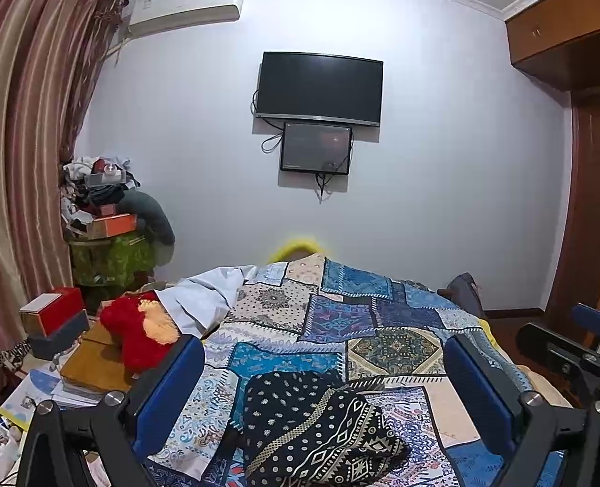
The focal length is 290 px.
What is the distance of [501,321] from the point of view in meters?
1.84

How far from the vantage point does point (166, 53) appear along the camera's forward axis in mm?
1569

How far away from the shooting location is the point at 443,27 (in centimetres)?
146.8

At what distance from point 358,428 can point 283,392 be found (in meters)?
0.15

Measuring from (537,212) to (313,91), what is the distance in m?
1.94

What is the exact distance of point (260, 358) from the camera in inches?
24.95

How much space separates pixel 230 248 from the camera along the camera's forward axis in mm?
1840

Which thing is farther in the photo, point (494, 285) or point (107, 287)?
point (494, 285)

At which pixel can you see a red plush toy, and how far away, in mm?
(134, 333), 591 mm

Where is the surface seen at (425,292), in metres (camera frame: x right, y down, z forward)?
(0.472, 0.185, 1.005)

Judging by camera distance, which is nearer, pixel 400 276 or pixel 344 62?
pixel 344 62

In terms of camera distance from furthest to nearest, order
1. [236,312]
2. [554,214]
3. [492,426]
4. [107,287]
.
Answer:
[554,214], [107,287], [236,312], [492,426]

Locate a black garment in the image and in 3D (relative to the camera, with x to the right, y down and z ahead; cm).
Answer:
(314, 436), at (1.6, 28.3, 35.6)

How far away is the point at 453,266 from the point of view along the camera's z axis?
72.22 inches

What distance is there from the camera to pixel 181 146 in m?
1.70

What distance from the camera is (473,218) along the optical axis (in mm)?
1758

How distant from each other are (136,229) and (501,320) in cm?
271.9

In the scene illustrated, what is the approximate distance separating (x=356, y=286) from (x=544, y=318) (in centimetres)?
216.8

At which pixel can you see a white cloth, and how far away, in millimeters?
(209, 291), 897 millimeters

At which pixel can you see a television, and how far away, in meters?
(320, 86), 1.559 meters

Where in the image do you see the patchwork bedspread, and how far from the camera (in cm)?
(371, 323), 76.1 cm

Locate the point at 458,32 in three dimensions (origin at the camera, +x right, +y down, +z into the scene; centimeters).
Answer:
(112.3, -159.9, 146.7)

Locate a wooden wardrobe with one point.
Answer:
(595,141)
